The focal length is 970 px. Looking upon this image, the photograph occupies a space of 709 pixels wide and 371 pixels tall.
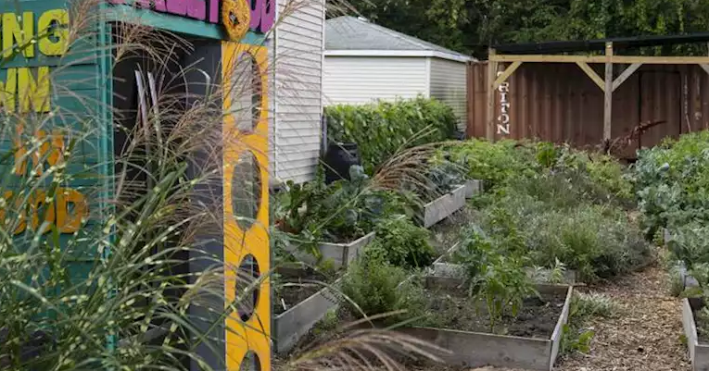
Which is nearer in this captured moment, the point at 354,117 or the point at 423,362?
the point at 423,362

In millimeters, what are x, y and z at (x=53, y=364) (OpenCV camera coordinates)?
(-577, 342, 1823)

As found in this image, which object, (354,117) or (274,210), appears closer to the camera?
(274,210)

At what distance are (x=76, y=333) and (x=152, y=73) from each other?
183 centimetres

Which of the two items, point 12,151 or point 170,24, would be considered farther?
point 170,24

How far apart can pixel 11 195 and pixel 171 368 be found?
1.76 feet

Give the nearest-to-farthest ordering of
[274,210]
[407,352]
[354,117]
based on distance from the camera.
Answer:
[407,352], [274,210], [354,117]

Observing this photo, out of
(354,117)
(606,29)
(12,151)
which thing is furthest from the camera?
(606,29)

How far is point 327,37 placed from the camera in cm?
2476

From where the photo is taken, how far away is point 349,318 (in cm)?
607

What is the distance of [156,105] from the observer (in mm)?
2388

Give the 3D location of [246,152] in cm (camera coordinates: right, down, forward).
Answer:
(-41, -13, 370)

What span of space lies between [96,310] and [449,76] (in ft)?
80.9

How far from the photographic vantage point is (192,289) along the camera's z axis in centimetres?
193

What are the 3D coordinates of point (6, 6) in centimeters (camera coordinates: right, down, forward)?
(-103, -53, 284)

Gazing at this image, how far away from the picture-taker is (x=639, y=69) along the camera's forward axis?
712 inches

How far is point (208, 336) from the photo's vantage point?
2.09 meters

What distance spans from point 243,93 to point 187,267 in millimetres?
1186

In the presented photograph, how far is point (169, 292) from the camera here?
146 inches

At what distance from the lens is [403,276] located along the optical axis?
5.91 m

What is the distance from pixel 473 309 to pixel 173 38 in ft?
9.83

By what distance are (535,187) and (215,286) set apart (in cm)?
771

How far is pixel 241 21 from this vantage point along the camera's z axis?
145 inches
